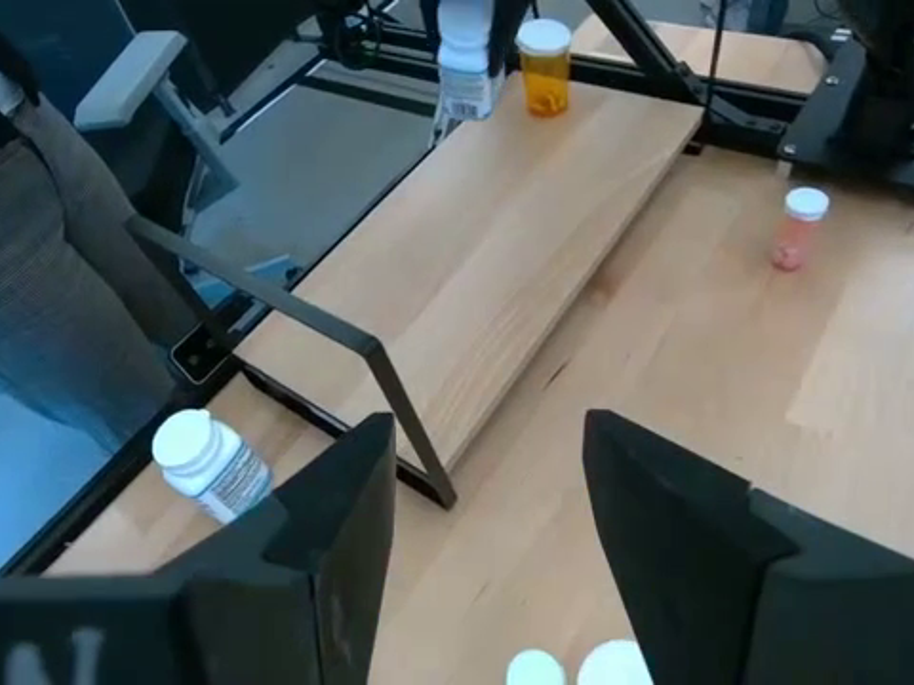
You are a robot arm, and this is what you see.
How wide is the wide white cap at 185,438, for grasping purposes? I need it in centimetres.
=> 4.0 cm
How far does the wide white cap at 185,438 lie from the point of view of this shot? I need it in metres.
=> 0.380 m
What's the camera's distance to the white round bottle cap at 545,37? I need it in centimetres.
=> 52.8 cm
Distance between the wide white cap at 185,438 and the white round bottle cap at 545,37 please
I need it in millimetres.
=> 433 mm
